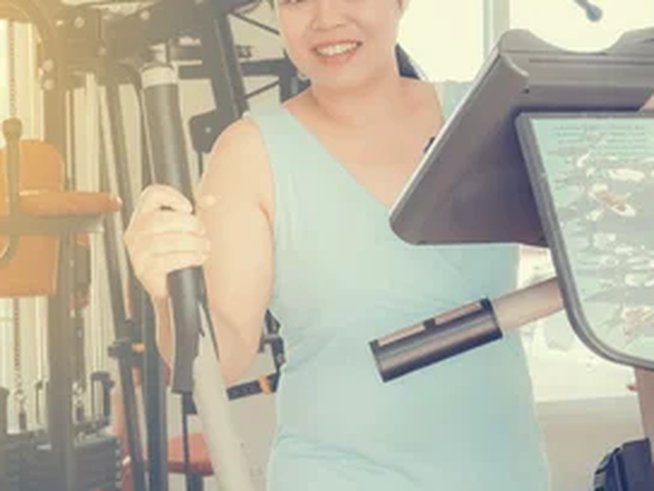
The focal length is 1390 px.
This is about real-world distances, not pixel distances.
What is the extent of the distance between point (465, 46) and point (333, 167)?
4258mm

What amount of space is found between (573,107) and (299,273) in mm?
520

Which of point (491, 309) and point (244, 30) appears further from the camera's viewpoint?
point (244, 30)

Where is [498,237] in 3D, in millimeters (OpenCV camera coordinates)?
(128, -6, 1031)

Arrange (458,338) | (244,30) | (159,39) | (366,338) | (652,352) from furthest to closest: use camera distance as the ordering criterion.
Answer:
(244,30) > (159,39) > (366,338) > (458,338) > (652,352)

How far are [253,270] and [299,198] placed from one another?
8 centimetres

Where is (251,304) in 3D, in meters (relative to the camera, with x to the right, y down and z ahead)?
(-0.08, 0.06, 1.38)

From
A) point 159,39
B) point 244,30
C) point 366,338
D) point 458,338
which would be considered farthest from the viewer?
point 244,30

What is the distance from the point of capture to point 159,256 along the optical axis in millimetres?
1108

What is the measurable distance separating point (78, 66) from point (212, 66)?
0.42m

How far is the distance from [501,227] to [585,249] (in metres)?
0.17

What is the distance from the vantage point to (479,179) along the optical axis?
93 centimetres

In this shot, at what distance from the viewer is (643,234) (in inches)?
33.9

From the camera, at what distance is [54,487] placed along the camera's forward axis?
3.21 meters

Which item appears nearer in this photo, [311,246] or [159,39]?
[311,246]

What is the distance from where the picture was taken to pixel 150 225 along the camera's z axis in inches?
43.8

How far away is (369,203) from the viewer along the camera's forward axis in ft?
4.45

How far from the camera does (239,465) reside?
1.10 m

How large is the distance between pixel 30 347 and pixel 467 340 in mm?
4087

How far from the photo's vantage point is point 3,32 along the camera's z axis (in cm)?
496

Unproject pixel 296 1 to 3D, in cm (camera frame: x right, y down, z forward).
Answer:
(-3, -25, 141)

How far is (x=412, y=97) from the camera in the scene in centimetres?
149

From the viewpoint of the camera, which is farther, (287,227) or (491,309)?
(287,227)
